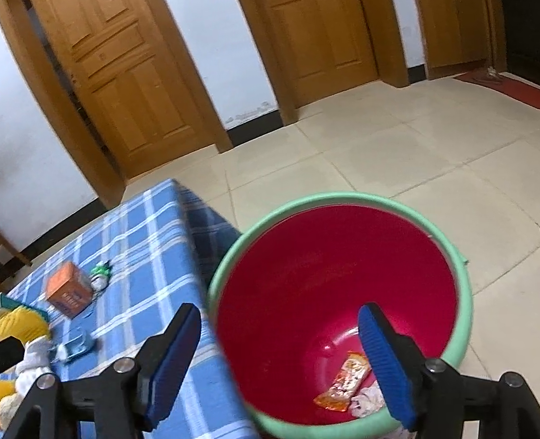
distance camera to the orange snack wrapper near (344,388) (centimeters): 36
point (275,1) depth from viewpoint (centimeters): 150
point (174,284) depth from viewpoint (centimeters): 27
